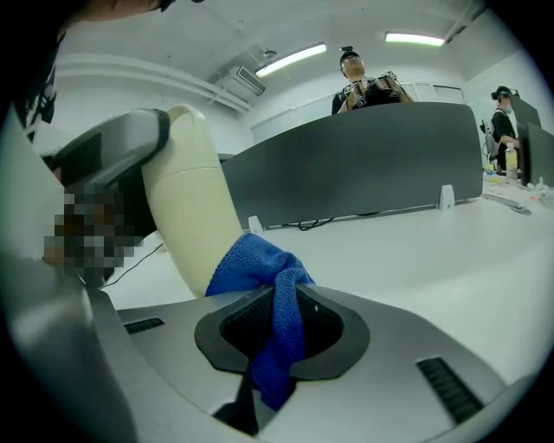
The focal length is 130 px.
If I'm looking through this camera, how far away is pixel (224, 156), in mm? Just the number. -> 2209
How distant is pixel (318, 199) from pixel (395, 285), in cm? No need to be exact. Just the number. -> 26
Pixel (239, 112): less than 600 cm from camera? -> yes
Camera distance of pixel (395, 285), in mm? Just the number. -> 122
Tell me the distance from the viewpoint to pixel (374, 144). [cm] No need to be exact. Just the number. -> 23
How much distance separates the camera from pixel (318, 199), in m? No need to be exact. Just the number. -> 0.34
